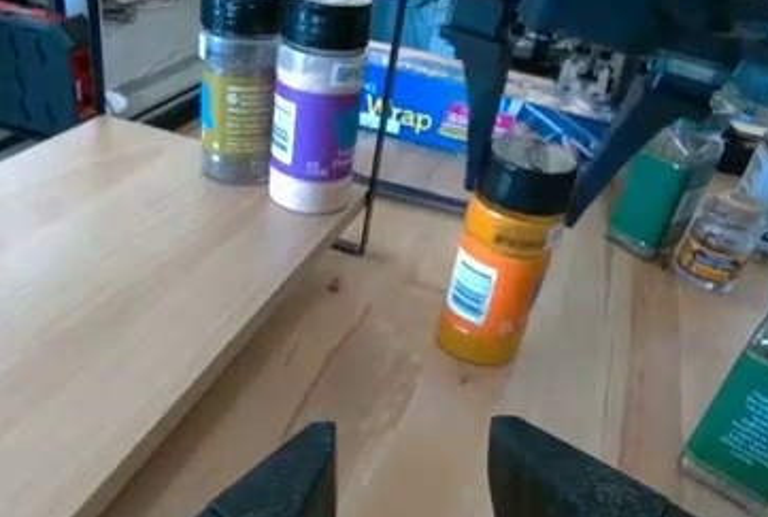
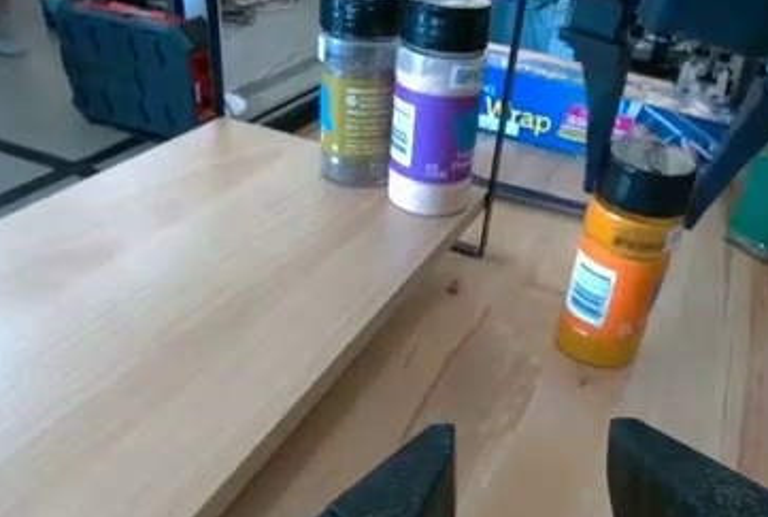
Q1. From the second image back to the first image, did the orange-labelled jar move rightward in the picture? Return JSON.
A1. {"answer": "no"}

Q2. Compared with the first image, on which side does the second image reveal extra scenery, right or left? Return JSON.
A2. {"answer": "left"}

